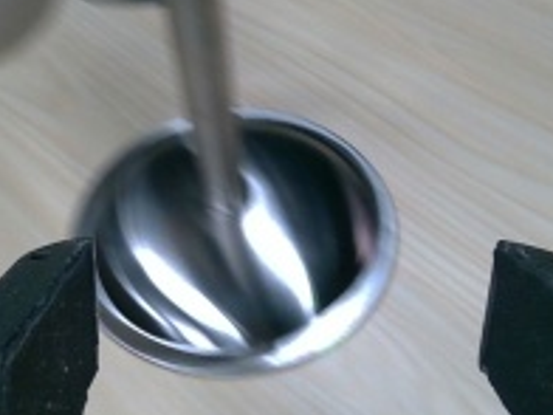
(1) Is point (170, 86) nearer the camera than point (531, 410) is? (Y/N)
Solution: N
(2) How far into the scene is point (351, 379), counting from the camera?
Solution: ~0.237 metres
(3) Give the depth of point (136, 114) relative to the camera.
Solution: ~0.331 metres
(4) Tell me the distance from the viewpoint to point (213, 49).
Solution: ~0.200 metres
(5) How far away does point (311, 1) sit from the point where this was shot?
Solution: ~0.389 metres
